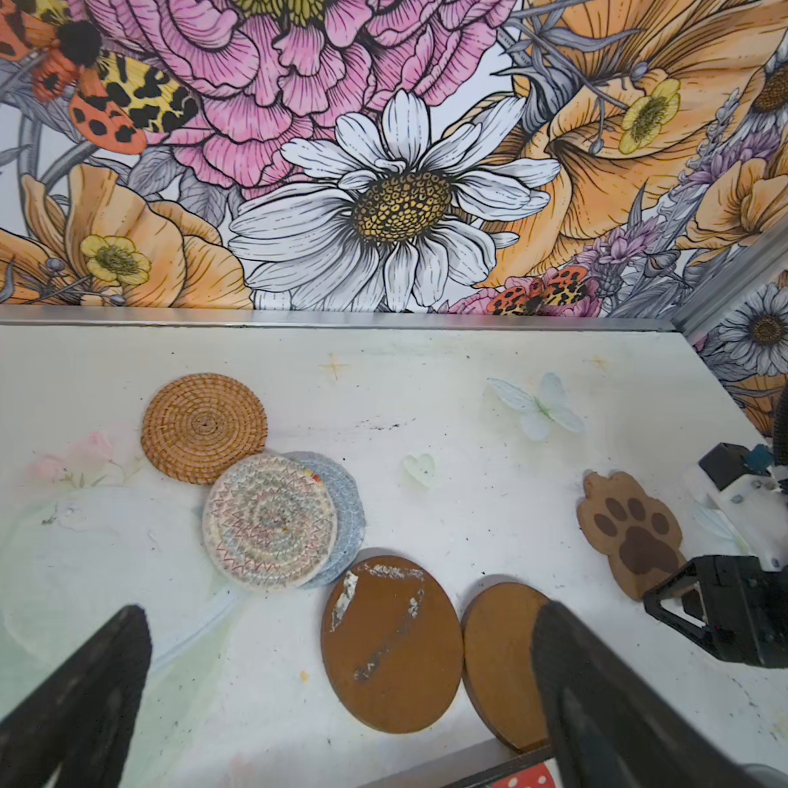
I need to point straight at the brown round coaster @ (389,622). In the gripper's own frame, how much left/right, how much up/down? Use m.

Right: 0.04 m / down: 0.22 m.

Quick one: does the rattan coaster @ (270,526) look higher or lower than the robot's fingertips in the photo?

Higher.

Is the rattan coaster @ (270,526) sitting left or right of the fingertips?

Left.

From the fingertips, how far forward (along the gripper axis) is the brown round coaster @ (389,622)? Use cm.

16 cm.

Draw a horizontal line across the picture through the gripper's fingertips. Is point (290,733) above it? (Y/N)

N.

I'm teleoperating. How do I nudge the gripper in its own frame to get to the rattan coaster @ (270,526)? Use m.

Left: 0.06 m / down: 0.17 m / forward: 0.21 m.

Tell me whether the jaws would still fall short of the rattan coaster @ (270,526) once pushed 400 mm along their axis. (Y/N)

N.

